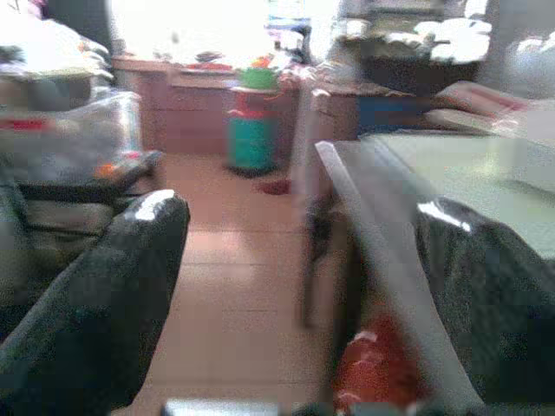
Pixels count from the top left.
1. From this vantage point, how far off is the spot at (510,295)?
6.3 centimeters
2. From this vantage point, how far off is the spot at (54,28)?
111.5 centimeters
3. From this vantage point, how far off is the spot at (402,310)?
22.0 centimeters
4. From this vantage point, how far off is the spot at (119,135)?
129.8 centimeters
